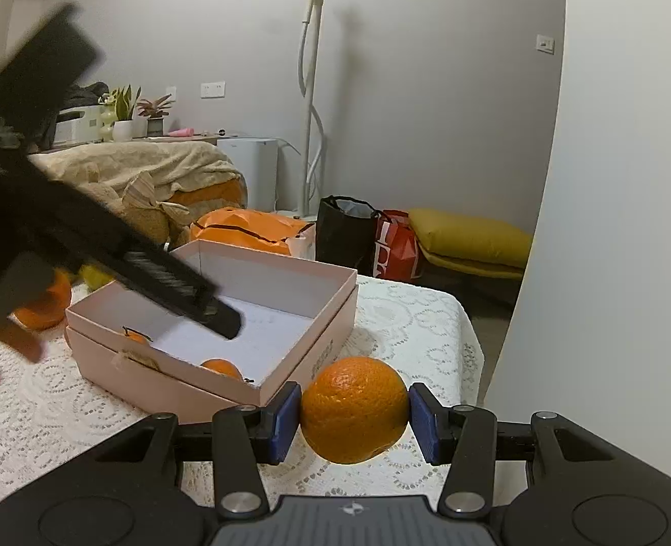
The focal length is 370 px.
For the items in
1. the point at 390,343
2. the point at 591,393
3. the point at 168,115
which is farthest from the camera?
the point at 168,115

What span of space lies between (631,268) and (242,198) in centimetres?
96.7

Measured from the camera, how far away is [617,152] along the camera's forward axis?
0.426m

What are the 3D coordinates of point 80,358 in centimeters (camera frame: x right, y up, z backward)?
(-21.6, -6.7, -26.2)

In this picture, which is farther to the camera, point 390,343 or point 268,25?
point 268,25

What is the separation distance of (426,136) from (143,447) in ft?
6.140

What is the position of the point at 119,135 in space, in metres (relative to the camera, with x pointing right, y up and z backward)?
(-1.283, 0.832, -1.898)

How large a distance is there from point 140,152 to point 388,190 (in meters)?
1.358

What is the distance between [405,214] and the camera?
184.0 centimetres

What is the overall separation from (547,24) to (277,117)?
148.6 centimetres

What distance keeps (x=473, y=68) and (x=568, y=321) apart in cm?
149.0

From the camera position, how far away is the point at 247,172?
1.784m

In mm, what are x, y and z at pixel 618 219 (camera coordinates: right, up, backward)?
(390, 83, -419)

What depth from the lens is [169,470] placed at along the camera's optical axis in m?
0.063

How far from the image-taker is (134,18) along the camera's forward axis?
6.087 ft

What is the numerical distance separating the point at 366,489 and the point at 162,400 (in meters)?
0.149

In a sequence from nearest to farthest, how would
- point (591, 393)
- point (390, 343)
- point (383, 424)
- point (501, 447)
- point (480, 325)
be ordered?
point (501, 447) → point (383, 424) → point (390, 343) → point (591, 393) → point (480, 325)

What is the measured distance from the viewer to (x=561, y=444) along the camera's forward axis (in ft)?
0.233

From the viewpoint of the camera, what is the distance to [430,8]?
1.504m

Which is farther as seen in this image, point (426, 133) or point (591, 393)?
point (426, 133)

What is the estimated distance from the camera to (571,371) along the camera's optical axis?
0.502 m

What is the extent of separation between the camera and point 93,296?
283 millimetres

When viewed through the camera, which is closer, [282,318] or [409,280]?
[282,318]
